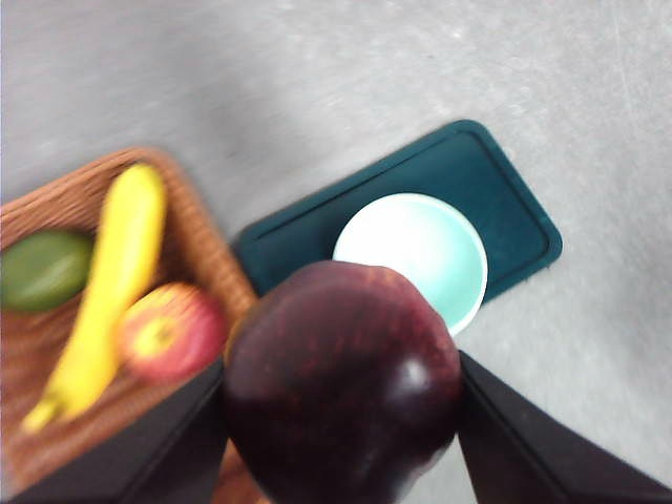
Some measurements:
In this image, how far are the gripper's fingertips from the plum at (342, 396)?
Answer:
approx. 3.1 centimeters
